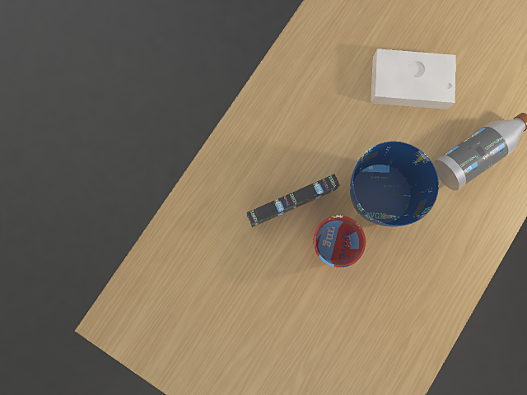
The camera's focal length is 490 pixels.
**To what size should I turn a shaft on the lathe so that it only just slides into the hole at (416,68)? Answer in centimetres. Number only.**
3.2

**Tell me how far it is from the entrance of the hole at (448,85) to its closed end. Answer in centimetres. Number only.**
0.3

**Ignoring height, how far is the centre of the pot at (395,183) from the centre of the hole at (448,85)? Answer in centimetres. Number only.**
22.6

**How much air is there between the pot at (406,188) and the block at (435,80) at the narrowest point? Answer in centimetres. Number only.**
10.8

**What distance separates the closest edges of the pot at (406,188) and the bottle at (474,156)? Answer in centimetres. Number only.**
4.3

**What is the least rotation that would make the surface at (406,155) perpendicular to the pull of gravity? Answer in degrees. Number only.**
82

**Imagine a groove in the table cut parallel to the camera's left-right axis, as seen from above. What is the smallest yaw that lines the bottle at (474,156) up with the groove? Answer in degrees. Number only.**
34

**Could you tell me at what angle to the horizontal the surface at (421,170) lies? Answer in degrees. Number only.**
82

